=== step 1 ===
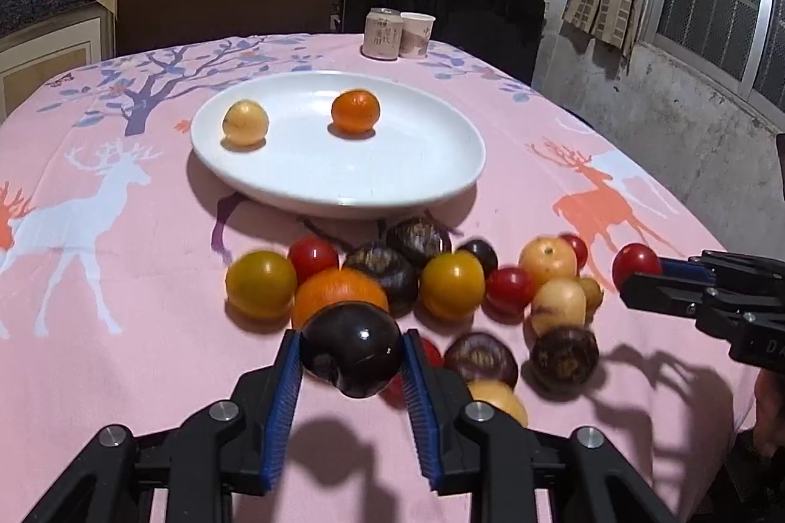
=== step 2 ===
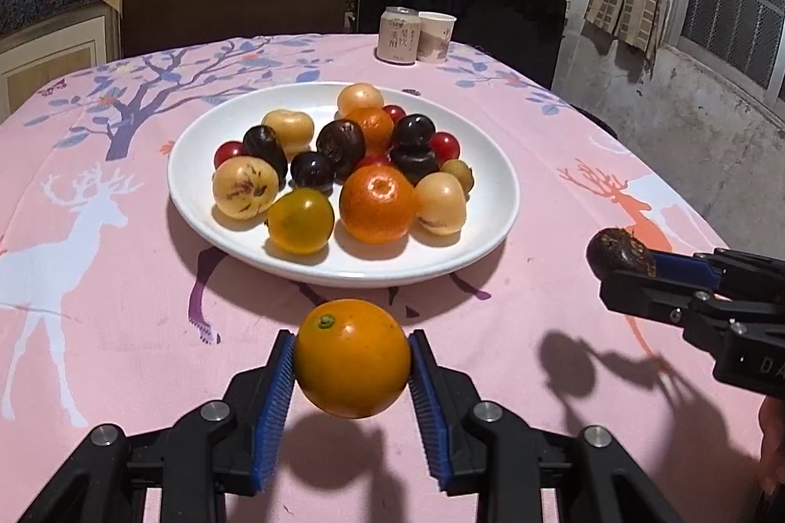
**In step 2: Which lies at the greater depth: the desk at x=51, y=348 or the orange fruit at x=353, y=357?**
desk

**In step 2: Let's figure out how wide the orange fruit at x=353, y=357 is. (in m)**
0.035

